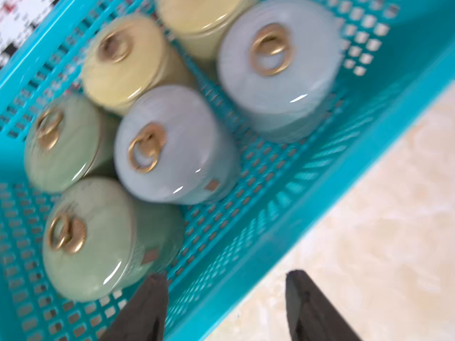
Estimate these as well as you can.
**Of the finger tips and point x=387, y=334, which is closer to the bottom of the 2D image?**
Point x=387, y=334 is closer to the bottom edge than the finger tips.

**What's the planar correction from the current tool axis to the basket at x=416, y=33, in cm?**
Adjust 12.1 cm right and 8.4 cm up.

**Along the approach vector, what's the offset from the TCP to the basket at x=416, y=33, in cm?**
Around 10.5 cm to go.

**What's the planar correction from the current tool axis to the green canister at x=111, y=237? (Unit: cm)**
Go 7.6 cm left and 3.2 cm down.

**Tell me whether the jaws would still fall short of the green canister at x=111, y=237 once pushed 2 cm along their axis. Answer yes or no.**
Yes

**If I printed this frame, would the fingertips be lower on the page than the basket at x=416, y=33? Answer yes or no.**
Yes.

